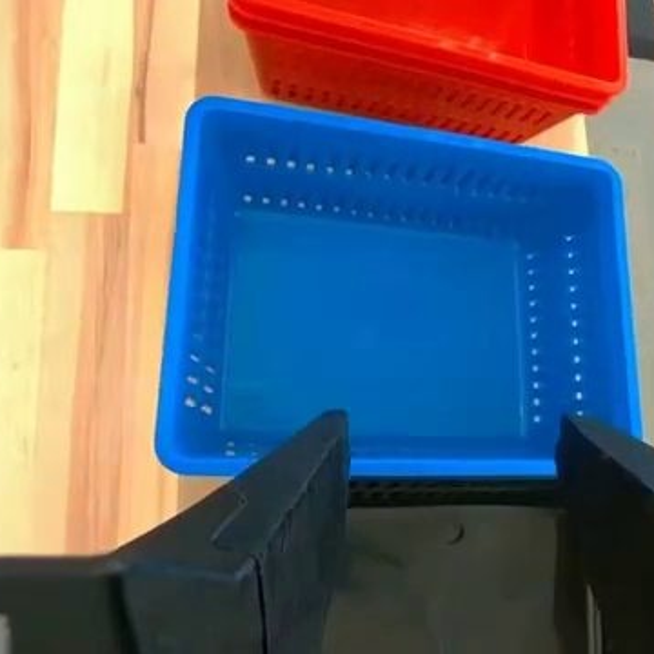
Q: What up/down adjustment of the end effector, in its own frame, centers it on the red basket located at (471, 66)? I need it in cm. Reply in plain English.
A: The TCP, moving up or down in the gripper's frame to center on the red basket located at (471, 66), needs to go 7.3 centimeters up.
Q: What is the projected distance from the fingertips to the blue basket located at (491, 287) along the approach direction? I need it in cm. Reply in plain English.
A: In the gripper's forward direction, the gap from the tips to the blue basket located at (491, 287) measures 16.7 centimeters.
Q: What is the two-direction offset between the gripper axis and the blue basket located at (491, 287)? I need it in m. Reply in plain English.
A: Aligning the claw with the blue basket located at (491, 287) in the gripper's own frame takes 0.029 meters to the right and 0.022 meters down.
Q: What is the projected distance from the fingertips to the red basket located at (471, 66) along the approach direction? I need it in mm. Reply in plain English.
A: Moving straight along its axis, the tool tip reaches the level of the red basket located at (471, 66) after 168 millimeters.
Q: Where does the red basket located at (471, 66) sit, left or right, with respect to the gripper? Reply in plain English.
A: The red basket located at (471, 66) lies to the gripper's right.
